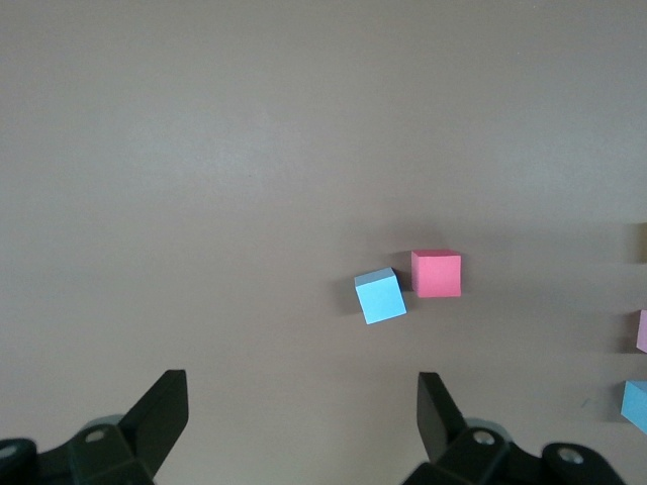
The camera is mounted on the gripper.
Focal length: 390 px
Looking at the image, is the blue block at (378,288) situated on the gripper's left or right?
Going by the photo, right.
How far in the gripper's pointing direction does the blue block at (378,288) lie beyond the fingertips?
Approximately 39.4 centimeters.
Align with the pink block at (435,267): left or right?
It's right for the pink block at (435,267).
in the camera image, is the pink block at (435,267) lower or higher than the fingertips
In the camera image, the pink block at (435,267) appears higher than the fingertips.
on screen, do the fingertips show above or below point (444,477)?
The fingertips appear above point (444,477) in the picture.
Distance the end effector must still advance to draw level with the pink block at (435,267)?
I'd say 39.0 centimeters.
